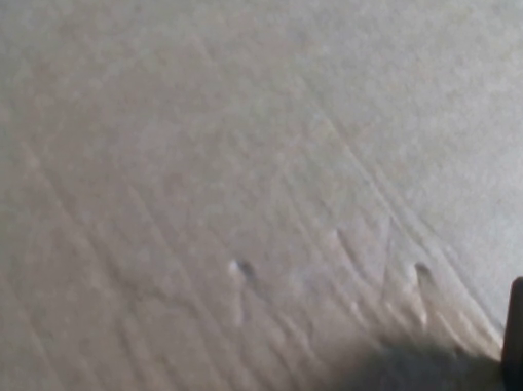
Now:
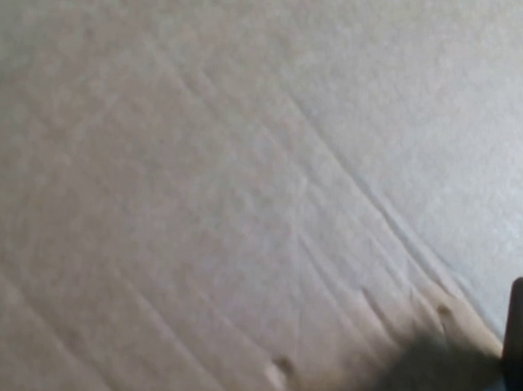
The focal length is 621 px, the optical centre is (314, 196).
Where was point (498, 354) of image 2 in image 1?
moved
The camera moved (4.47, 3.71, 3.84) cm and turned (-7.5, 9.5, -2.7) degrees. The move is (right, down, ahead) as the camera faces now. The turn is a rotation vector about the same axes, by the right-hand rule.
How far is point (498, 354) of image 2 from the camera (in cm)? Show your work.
Same point in image 1: it moved, so can't triangulate
Depth ~ 11.1 cm
